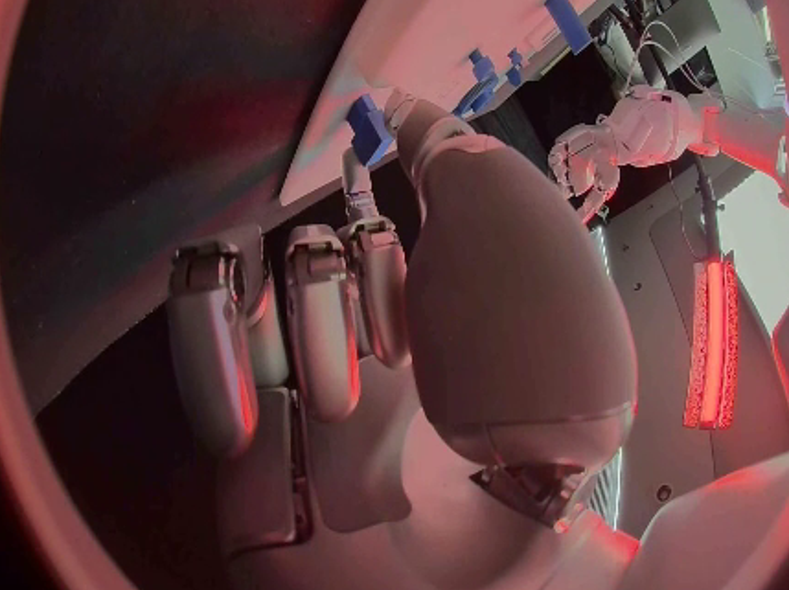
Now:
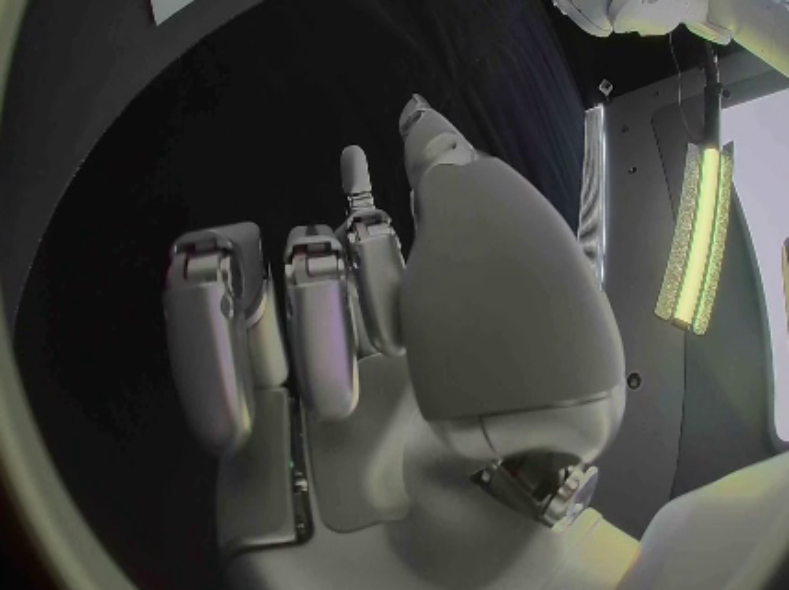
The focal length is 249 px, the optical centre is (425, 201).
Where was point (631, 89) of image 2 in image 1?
[627, 207]
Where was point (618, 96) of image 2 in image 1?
[615, 216]
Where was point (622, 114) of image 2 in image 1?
[621, 233]
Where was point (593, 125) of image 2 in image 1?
[594, 250]
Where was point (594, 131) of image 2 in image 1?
[596, 256]
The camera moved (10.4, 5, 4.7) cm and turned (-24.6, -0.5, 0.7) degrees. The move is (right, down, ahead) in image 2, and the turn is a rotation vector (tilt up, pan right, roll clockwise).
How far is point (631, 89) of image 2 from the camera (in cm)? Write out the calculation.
In image 1: (627, 207)
Lens distortion: too large to triangulate
Depth ≈ 245.4 cm
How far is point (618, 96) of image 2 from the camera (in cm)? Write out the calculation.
In image 1: (615, 216)
Lens distortion: too large to triangulate
Depth ≈ 257.9 cm
